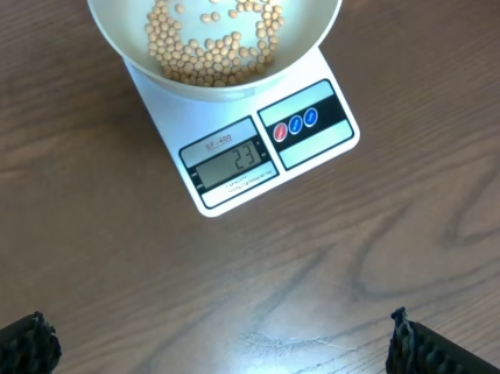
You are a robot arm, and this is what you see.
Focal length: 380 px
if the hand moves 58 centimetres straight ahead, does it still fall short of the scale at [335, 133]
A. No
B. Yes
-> A
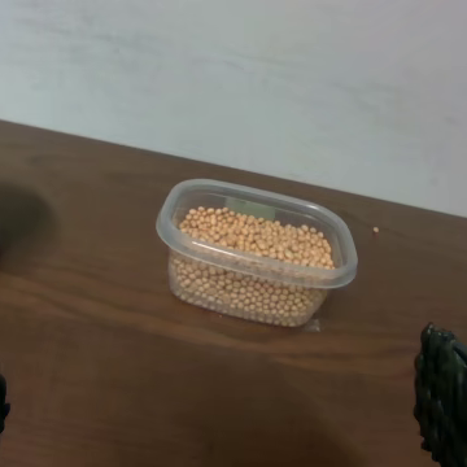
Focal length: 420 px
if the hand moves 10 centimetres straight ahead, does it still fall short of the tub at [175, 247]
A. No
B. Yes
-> B
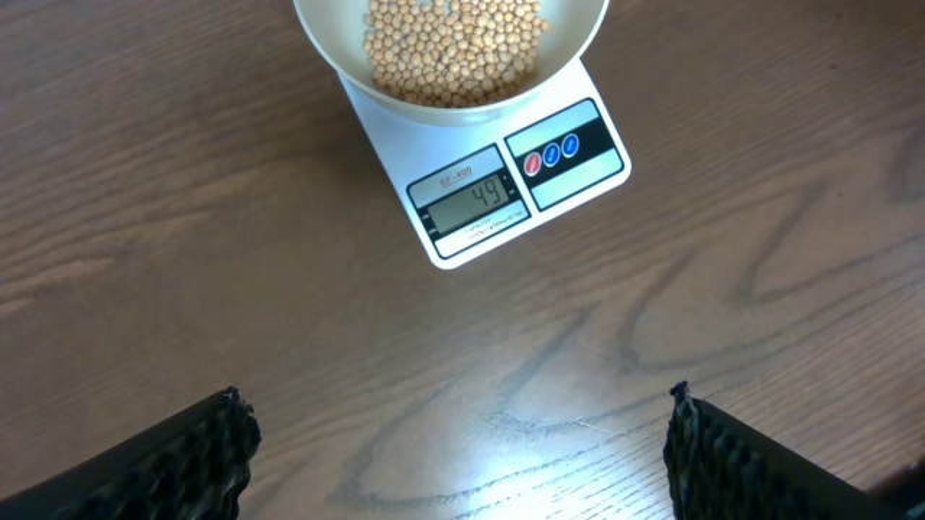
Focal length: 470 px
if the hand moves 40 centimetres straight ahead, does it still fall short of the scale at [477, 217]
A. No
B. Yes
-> A
